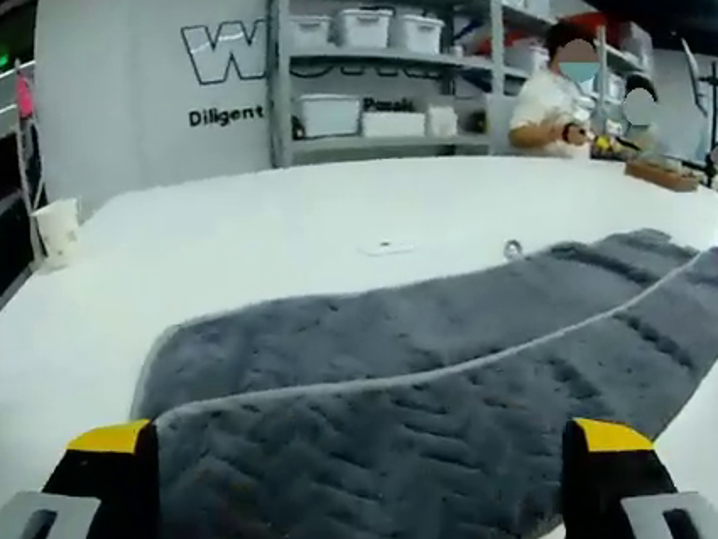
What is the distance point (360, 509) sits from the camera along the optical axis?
4.88 inches

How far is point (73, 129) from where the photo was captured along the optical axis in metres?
1.628

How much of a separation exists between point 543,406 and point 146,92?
2.619m

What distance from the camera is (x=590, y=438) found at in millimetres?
80

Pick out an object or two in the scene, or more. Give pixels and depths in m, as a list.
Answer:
- paper cup [59,230]: 0.353 m
- white table [316,212]: 0.527 m
- grey towel [419,406]: 0.182 m

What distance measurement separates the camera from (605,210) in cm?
55.4

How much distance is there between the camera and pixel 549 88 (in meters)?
1.232

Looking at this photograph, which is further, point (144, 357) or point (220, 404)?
point (144, 357)

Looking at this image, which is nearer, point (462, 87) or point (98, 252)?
point (98, 252)

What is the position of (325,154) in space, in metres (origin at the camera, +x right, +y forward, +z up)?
(-0.237, 2.432, 0.808)

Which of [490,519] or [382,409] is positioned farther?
[382,409]

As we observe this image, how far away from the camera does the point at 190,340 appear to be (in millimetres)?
233

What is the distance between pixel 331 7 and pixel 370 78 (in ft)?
2.115

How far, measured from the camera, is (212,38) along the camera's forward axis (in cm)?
193.0

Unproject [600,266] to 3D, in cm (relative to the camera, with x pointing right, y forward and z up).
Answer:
(26.9, 33.5, 0.4)

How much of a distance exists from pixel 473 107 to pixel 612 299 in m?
2.793

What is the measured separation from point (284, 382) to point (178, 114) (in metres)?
2.471

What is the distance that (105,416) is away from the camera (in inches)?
6.50
